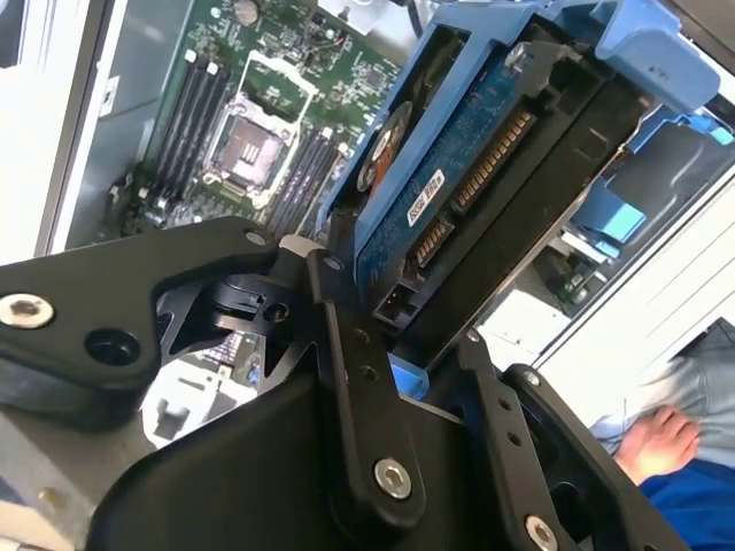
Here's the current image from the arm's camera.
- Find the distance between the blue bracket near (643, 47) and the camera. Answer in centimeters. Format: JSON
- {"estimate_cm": 7.9}
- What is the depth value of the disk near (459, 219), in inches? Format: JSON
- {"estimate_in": 4.2}
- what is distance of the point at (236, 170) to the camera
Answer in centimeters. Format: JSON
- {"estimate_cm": 47.9}
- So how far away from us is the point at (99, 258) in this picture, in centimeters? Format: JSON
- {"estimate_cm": 7.9}
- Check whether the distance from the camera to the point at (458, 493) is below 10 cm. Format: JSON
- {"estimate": true}
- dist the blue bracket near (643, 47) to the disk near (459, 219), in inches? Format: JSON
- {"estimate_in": 1.8}
